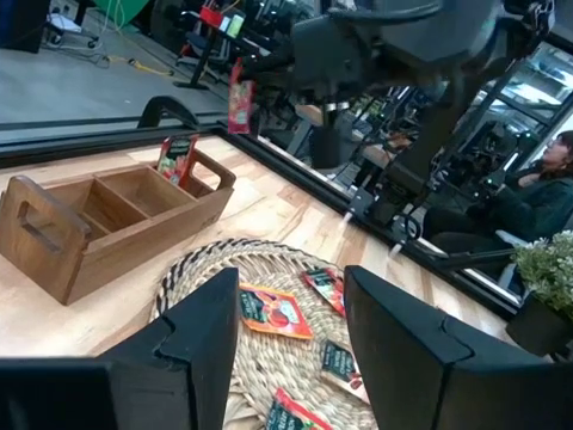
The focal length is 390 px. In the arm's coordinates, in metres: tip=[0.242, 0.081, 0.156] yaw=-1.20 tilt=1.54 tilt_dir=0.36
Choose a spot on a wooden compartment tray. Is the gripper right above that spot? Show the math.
Wooden compartment tray: pixel (82, 227)
Spot straight below the gripper: below the image
Gap right in the image ≈ -0.093 m
Gap up in the image ≈ 0.139 m
Image right, in the arm's axes = (cos(yaw), sin(yaw)) = (cos(-1.20), sin(-1.20)) = (0.362, -0.932)
Image up, in the arm's axes = (-sin(yaw), cos(yaw)) = (0.932, 0.362)
Move = gap right * image right + gap up * image up = -0.093 * (0.362, -0.932) + 0.139 * (0.932, 0.362) = (0.096, 0.137) m
Target = tip + move = (0.242, 0.081) + (0.096, 0.137) = (0.338, 0.218) m
Distance to move = sqrt(0.096^2 + 0.137^2) = 0.167 m
Lined up (within 0.02 m)? 0.167 >= 0.02, so no
